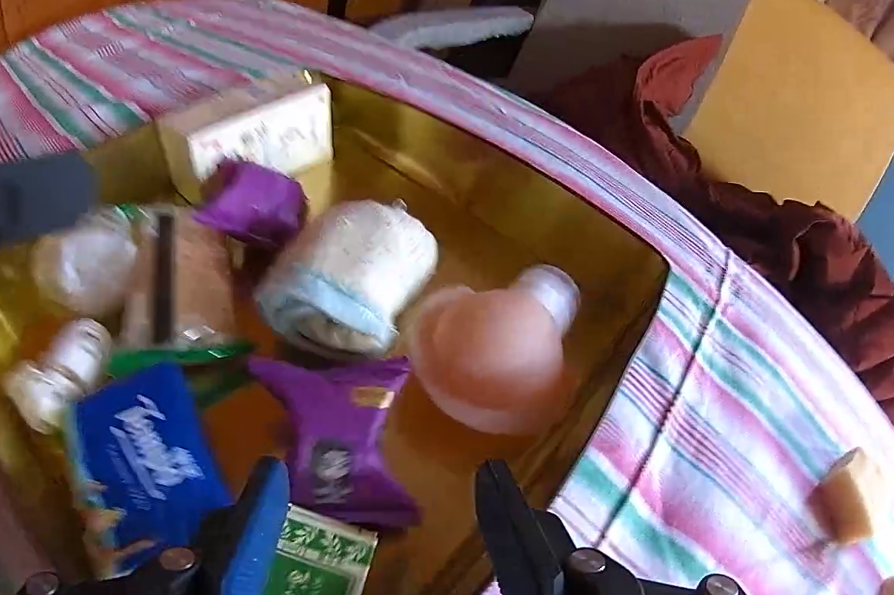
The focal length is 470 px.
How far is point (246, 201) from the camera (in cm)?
21.3
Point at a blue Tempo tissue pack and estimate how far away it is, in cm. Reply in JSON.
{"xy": [144, 453], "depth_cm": 14.2}
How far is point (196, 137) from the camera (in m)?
0.219
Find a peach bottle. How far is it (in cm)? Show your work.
Pixel: (492, 346)
Edges: (409, 342), (564, 353)
Span in the image = √((564 - 409)² + (353 - 342)²) = 155 px
Real span ≈ 6.3 cm
Depth = focal length × real span / span in the image = 470 × 6.3 / 155 = 19.1 cm
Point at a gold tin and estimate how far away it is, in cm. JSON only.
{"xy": [459, 154], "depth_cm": 27.2}
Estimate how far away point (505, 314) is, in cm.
18.5
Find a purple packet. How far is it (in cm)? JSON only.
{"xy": [336, 437], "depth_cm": 14.7}
